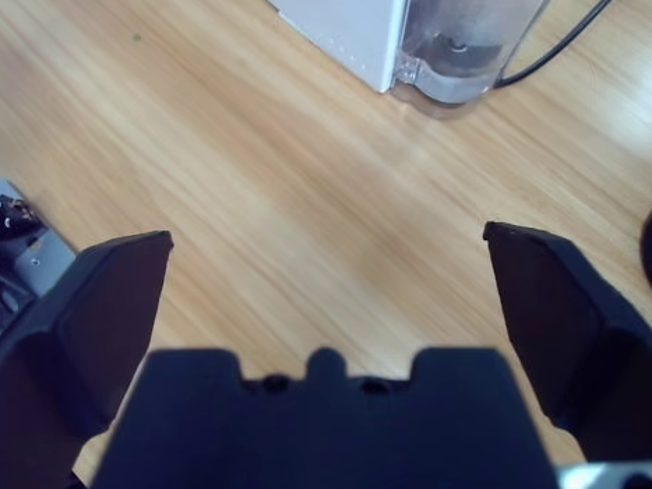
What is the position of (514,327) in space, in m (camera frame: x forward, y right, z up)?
(0.104, 0.048, -0.021)

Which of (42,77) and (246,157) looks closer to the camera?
(246,157)

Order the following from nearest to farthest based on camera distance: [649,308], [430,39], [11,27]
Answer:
[430,39], [649,308], [11,27]

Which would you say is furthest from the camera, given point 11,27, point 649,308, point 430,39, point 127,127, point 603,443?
point 11,27

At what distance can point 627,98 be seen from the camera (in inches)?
13.64

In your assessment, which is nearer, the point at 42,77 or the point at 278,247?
the point at 278,247

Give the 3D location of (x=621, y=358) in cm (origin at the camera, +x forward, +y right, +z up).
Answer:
(7.1, 5.2, -2.0)

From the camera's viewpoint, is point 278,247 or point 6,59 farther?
point 6,59

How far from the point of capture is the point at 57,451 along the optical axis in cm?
7.8

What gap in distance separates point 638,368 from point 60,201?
0.398 meters

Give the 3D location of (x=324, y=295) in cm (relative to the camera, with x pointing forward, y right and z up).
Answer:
(32.2, -0.1, -4.0)

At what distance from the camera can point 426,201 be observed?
0.336 meters

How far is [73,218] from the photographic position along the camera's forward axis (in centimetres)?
34.6

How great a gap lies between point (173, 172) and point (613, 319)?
340mm

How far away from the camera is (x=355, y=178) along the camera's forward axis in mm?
343

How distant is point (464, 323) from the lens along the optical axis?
1.027 ft

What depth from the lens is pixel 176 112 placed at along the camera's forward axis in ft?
1.194

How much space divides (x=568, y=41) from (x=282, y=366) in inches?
14.37

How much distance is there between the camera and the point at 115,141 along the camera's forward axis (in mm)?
360

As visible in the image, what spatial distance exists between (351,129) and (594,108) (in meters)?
0.204

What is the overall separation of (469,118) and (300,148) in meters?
0.144

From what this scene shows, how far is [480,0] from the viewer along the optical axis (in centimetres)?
22.8

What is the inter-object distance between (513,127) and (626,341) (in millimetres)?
317
